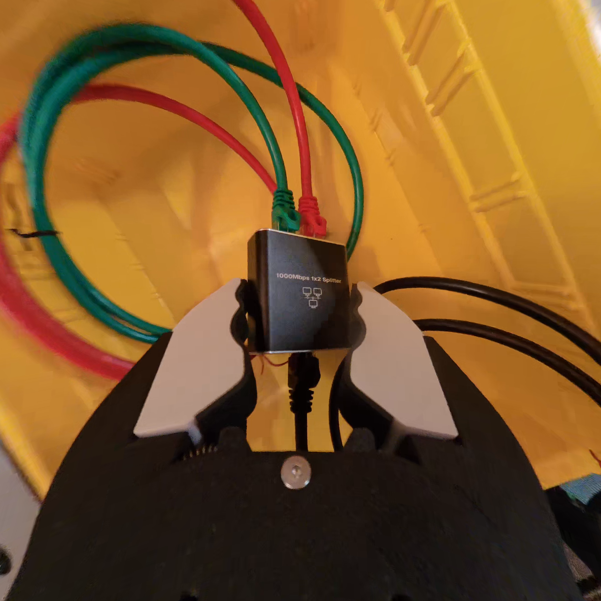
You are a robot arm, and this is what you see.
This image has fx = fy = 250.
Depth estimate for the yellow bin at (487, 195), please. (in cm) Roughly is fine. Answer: 10 cm
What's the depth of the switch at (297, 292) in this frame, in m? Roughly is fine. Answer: 0.11 m
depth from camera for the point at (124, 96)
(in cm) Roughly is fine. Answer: 12 cm
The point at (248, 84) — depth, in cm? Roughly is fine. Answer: 16 cm
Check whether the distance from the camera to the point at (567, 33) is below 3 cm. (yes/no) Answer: no
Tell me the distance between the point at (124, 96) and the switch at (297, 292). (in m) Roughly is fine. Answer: 0.12 m
